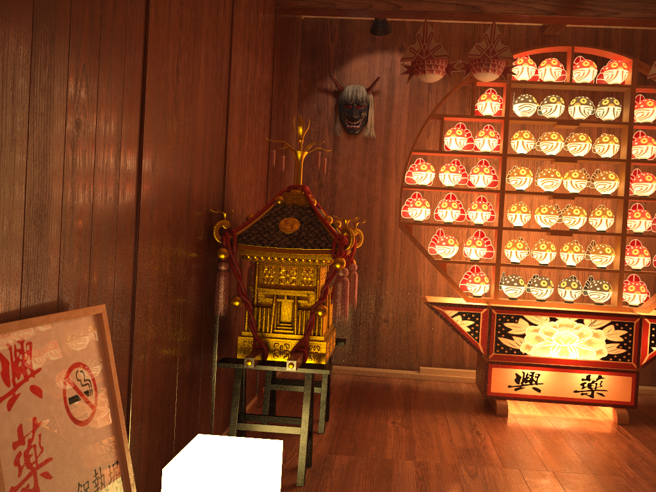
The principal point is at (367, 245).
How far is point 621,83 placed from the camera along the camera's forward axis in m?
3.48

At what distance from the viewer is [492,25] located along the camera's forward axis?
10.2 ft

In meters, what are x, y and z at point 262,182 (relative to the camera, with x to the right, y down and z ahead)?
(-0.59, -0.36, 3.19)

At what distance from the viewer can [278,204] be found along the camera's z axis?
8.21ft

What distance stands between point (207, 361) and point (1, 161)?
1.46 metres

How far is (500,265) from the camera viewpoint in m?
3.42

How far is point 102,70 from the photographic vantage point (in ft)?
4.76

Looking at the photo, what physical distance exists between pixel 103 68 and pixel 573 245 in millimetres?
2765

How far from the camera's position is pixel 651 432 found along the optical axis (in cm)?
309

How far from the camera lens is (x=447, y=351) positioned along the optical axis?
13.3 feet

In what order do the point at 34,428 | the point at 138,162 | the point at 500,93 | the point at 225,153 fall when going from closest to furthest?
the point at 34,428
the point at 138,162
the point at 225,153
the point at 500,93

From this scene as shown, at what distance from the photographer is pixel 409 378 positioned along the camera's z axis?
156 inches

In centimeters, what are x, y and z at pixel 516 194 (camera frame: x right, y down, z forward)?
(91, -31, 344)

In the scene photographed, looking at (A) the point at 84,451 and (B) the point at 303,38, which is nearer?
(A) the point at 84,451

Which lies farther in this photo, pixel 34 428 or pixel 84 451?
pixel 84 451

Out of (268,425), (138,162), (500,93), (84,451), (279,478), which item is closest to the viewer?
(84,451)

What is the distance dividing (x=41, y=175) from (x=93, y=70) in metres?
0.34

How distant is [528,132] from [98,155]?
8.56 ft

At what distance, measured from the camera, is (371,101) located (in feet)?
13.2

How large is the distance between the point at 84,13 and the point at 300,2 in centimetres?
211

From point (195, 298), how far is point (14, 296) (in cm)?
106

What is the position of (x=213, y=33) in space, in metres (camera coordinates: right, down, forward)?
(-0.61, -0.85, 2.26)

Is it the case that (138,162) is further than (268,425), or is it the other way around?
(268,425)
